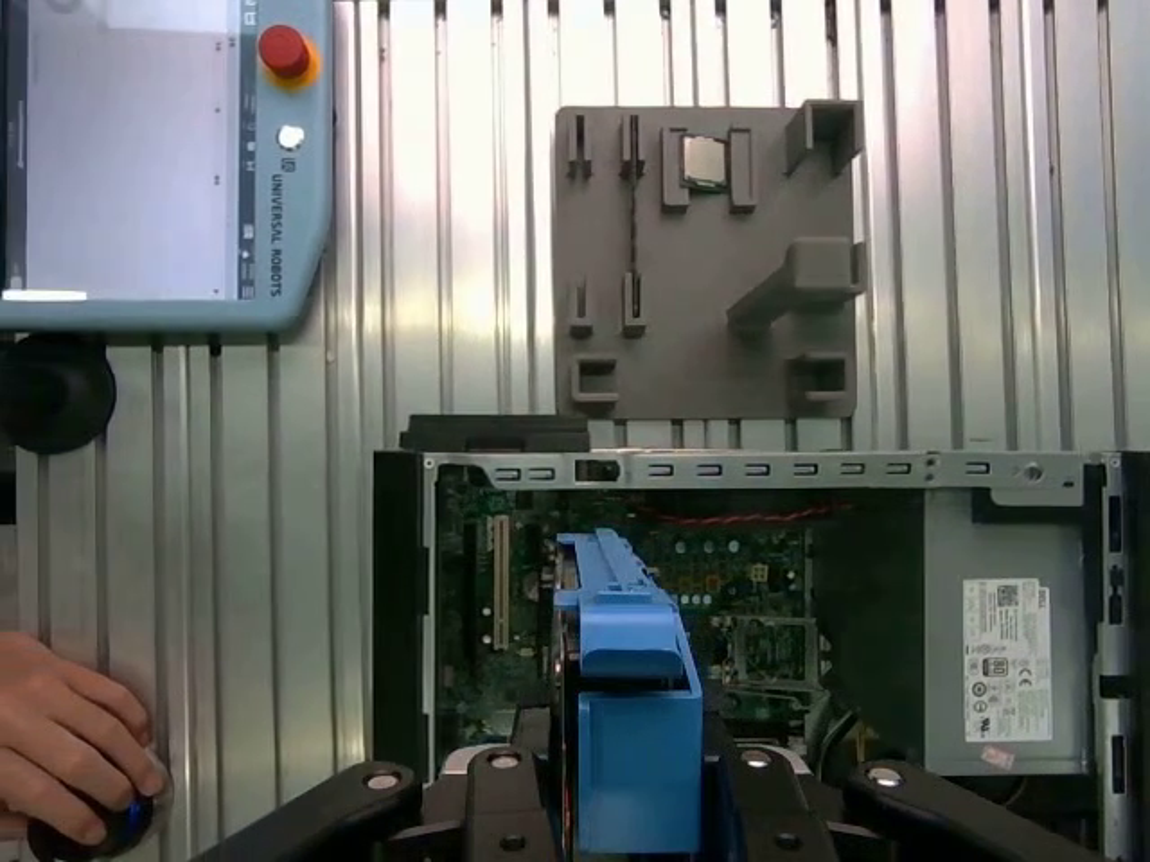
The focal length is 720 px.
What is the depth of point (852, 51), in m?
0.509
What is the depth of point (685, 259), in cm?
49.1
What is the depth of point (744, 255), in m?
0.492
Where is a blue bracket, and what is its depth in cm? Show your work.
Position in the image: (640, 699)
Opposite edges: (579, 697), (700, 686)
Size in the image = sqrt((700 - 579)^2 + (697 - 686)^2) = 121 px
Physical size: about 2.1 cm
Distance from the camera = focal length * physical size / size in the image = 720 * 2.1 / 121 = 12.5 cm
